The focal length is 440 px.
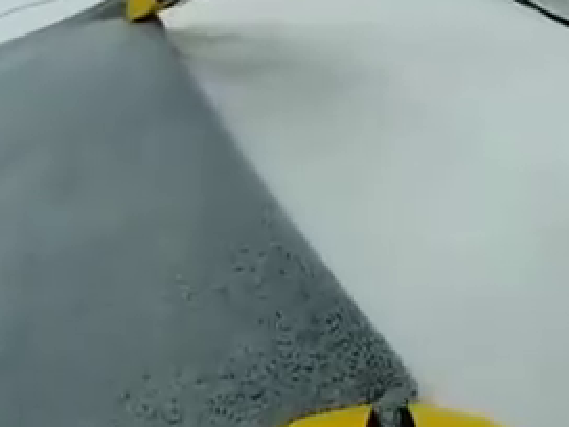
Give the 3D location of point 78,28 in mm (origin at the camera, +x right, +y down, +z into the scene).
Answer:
(-163, -131, 286)

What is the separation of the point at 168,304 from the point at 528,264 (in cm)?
14.5

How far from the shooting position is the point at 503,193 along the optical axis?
0.200 meters

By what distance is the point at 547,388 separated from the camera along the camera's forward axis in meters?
0.128

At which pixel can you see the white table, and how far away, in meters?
(549, 199), 0.199 meters

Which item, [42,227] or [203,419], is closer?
[203,419]

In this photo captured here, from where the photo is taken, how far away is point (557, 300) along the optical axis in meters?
0.155

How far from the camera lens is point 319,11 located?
344 millimetres

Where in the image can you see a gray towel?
(26, 262)

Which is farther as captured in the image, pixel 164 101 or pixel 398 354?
pixel 164 101

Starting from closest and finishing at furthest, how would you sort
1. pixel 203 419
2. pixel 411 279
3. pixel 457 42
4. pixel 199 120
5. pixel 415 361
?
pixel 203 419 → pixel 415 361 → pixel 411 279 → pixel 199 120 → pixel 457 42

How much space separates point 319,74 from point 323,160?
0.274 feet

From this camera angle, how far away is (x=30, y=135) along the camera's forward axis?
20.0 centimetres

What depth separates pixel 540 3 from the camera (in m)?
0.482

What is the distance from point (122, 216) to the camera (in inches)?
6.65

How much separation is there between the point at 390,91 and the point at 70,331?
0.217 m

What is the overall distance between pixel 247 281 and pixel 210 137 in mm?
82

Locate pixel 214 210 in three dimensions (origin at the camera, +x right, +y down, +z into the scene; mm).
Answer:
(-28, -1, 174)

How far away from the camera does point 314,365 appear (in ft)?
0.429
